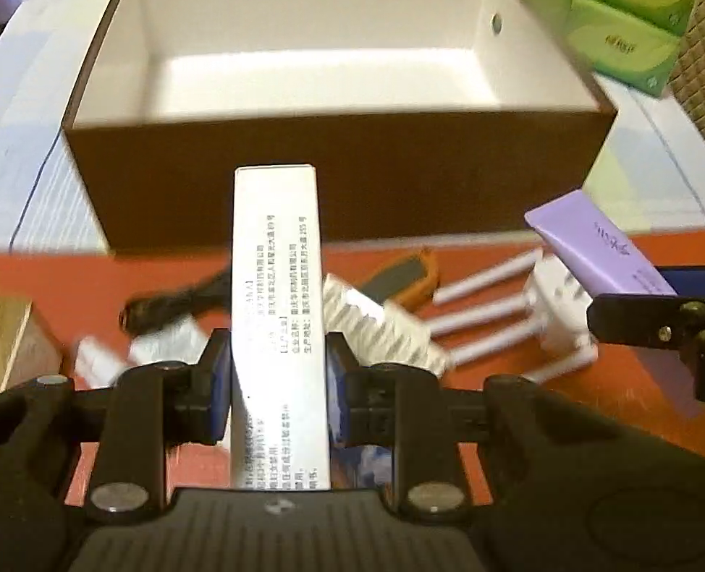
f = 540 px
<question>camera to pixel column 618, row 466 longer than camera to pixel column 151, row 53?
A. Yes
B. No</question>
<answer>B</answer>
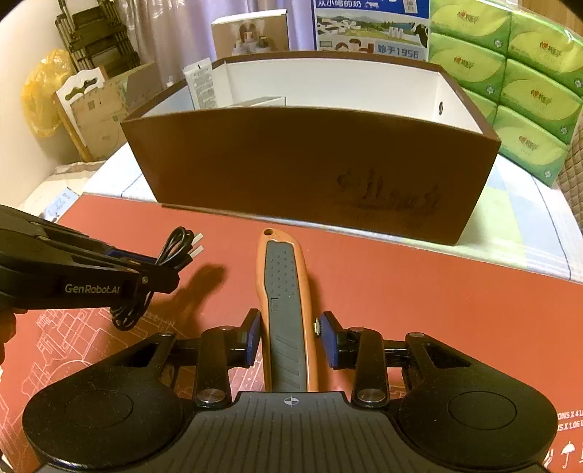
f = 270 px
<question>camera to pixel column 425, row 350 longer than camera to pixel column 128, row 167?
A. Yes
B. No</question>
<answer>B</answer>
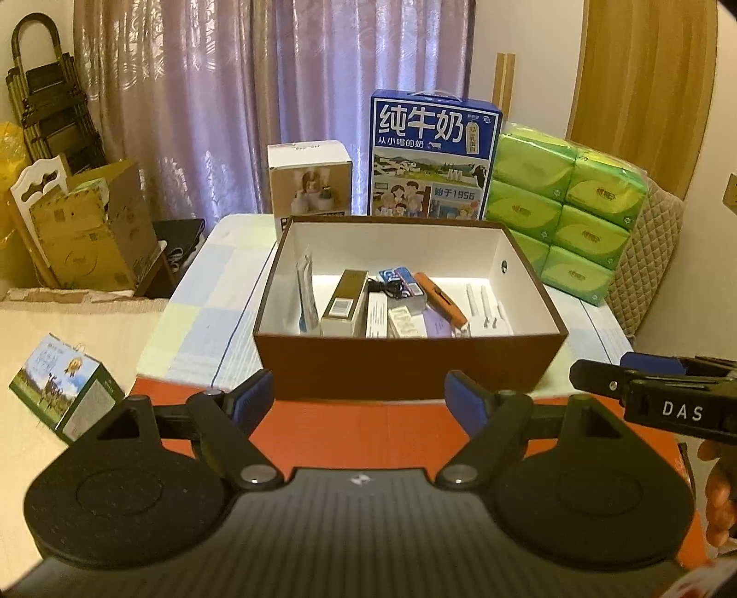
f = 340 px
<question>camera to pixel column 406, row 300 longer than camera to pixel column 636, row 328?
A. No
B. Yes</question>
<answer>A</answer>
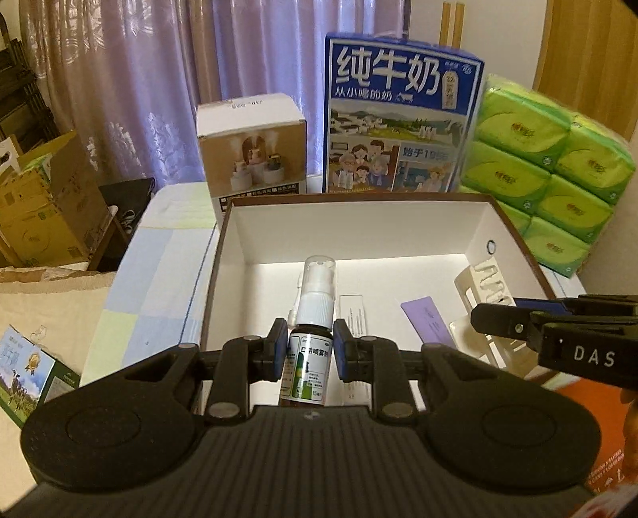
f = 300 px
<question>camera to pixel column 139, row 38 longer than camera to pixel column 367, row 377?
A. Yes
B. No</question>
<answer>A</answer>
